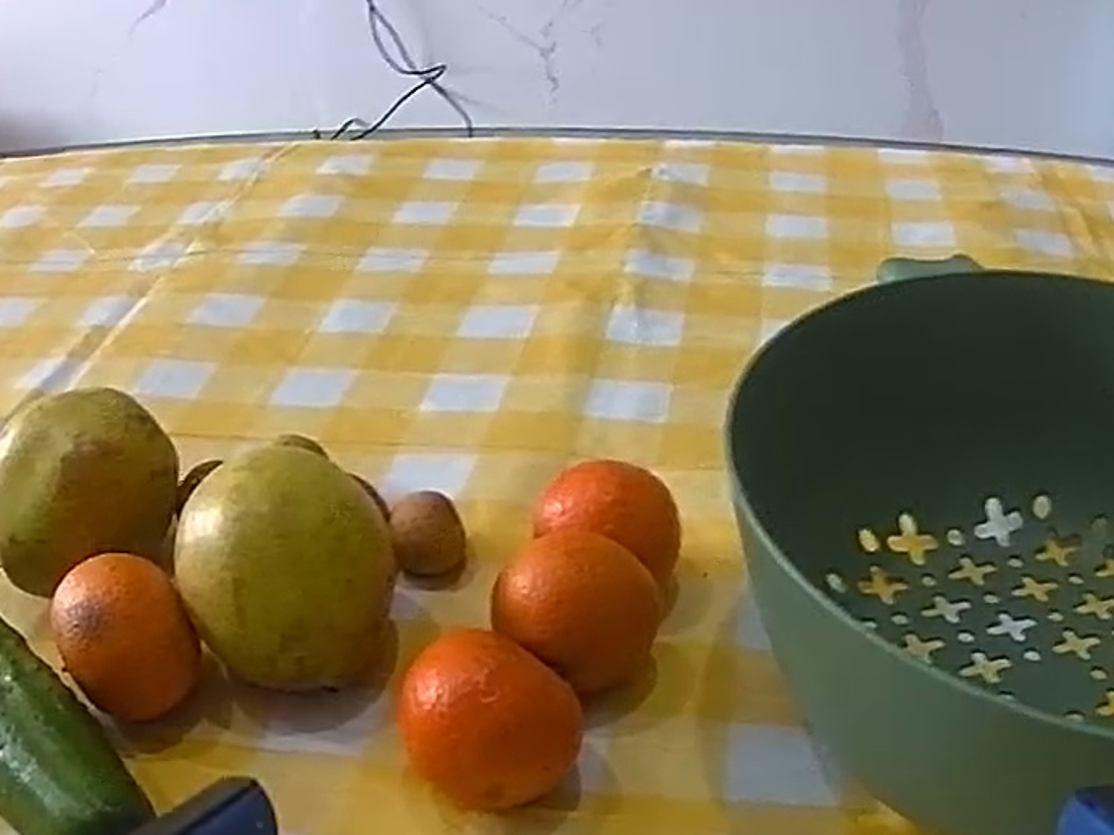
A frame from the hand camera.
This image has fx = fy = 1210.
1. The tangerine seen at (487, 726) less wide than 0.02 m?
nope
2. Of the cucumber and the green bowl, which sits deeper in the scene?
the green bowl
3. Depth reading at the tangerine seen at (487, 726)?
0.279 m
